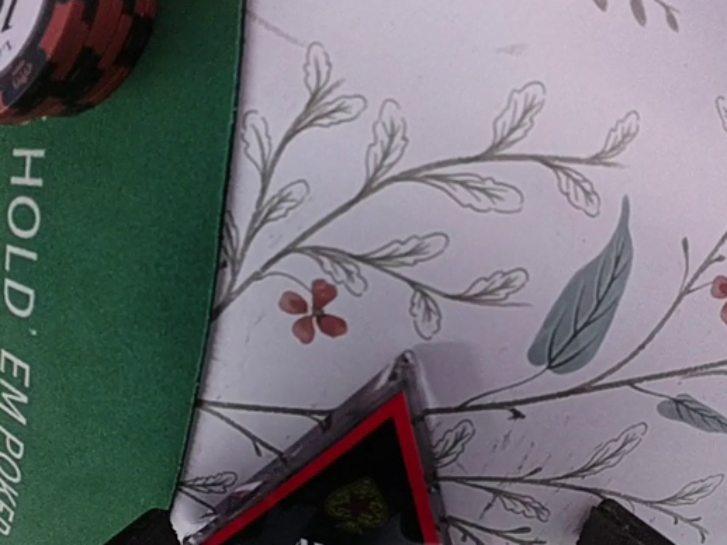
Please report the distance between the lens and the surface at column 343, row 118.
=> Around 8.0 cm.
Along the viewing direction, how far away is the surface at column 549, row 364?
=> Estimated at 8.4 cm.
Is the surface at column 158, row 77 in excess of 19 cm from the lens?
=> no
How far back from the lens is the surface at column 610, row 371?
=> Looks like 8.3 cm.
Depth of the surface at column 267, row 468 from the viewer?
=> Roughly 9.2 cm from the viewpoint.
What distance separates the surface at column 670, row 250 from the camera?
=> 7.9 cm or so.
